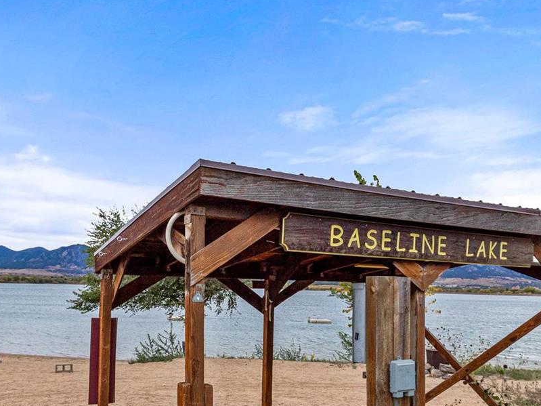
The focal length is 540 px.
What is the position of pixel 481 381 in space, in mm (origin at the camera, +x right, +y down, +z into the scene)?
(4832, 4132, 12204)

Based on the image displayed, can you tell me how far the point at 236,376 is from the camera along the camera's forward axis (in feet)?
46.3

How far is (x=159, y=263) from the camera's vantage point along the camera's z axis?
22.9 feet

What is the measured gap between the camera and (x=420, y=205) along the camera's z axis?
194 inches

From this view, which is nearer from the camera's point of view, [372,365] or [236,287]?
[372,365]

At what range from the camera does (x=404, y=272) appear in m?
4.87

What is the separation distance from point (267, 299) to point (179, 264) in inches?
55.8

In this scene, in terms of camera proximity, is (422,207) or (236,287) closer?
(422,207)

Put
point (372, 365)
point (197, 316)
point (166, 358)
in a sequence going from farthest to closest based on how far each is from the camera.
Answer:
point (166, 358)
point (372, 365)
point (197, 316)

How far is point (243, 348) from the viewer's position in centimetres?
2449

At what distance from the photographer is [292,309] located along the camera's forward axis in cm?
6287

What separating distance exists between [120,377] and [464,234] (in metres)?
10.8

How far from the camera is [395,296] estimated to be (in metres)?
4.66

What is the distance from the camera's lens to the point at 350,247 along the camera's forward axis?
176 inches

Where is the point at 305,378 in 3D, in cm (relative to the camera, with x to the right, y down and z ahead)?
(92, 470, 1387)

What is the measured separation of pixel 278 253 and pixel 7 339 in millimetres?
26548

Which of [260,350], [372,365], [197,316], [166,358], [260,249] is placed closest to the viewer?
[197,316]

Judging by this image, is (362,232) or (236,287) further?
(236,287)

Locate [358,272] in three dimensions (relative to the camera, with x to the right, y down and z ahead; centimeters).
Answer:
(120, 98, 743)

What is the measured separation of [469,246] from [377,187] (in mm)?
1398

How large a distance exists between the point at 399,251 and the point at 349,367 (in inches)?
480

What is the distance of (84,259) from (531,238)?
1579 centimetres

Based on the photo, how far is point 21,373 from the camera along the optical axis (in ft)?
45.8
